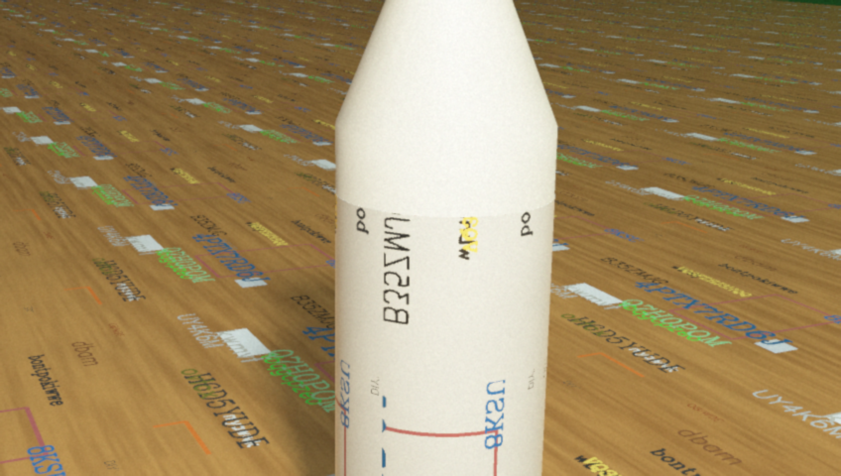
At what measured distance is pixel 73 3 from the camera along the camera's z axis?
8.155ft

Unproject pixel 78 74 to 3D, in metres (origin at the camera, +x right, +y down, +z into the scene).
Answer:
(-0.377, -0.180, 1.300)

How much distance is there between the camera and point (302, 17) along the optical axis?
87.04 inches

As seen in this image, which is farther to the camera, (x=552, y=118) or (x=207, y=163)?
(x=207, y=163)

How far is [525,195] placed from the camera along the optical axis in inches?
10.43

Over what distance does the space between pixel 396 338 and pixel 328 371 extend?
0.18 meters

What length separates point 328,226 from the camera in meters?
0.66

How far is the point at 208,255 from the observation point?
1.946 ft

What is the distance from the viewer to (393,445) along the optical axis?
0.28 meters

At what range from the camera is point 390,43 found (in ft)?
0.86

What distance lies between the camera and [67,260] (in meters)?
0.58

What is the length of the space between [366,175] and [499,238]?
0.03 metres

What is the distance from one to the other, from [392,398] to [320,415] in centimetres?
13.3

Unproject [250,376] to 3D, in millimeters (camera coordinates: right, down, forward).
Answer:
(-63, 51, 434)

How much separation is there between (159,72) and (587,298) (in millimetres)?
905

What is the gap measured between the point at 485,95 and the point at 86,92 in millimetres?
974

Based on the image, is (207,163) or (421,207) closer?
(421,207)

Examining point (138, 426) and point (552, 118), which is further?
point (138, 426)

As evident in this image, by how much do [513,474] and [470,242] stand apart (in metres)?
0.06

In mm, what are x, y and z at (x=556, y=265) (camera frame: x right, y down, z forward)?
(68, 14, 587)

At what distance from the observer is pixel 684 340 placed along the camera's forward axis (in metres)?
0.48

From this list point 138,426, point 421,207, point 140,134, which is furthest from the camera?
point 140,134

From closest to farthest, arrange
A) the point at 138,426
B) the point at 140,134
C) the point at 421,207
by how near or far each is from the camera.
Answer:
the point at 421,207 < the point at 138,426 < the point at 140,134
